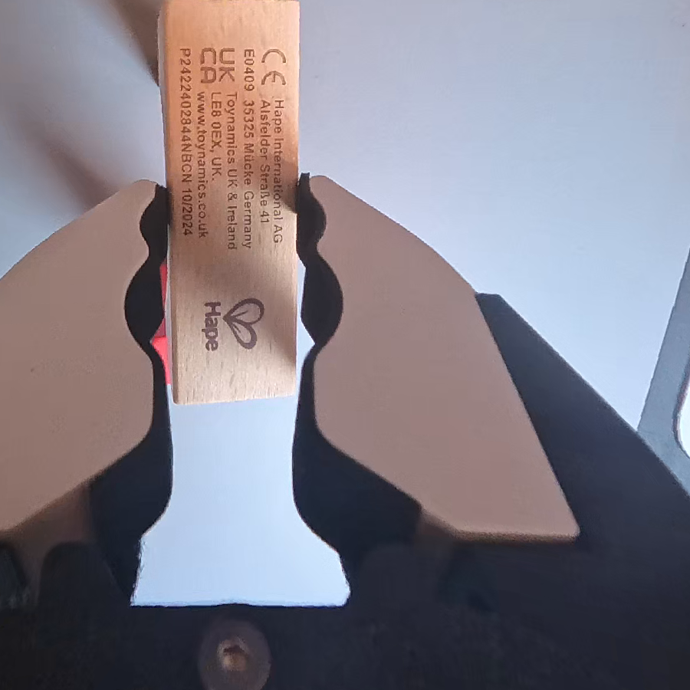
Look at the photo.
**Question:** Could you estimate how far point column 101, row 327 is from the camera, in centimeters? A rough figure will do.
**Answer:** 8 centimeters or so.

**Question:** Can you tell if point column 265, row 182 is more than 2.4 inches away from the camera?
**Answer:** Yes

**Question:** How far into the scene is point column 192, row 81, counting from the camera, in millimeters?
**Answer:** Looks like 119 millimeters.

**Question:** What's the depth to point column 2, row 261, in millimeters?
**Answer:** That's 232 millimeters.

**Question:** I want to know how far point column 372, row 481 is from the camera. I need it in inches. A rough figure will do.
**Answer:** About 3 inches.

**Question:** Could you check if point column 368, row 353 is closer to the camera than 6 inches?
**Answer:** Yes

